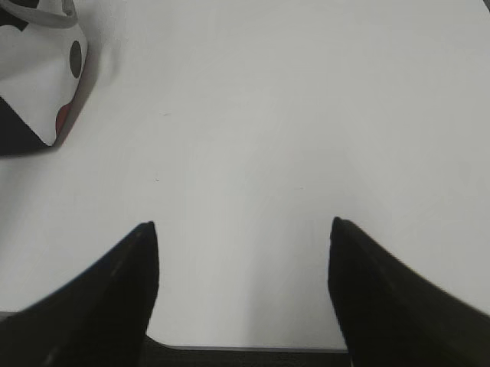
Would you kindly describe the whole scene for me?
A plain white surface fills most of the view, and most of it is empty. A white, black and red item that looks like a bag is partly visible in the top left corner. Two dark, blurry gripper fingers reach in from the bottom corners.
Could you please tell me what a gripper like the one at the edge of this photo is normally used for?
It is normally used for grasping, holding and moving objects.
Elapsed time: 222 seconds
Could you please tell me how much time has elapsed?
The elapsed time is 222 seconds.
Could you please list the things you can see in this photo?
White surface, patterned bag-like item, two dark gripper fingers
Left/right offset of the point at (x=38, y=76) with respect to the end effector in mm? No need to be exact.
left 224
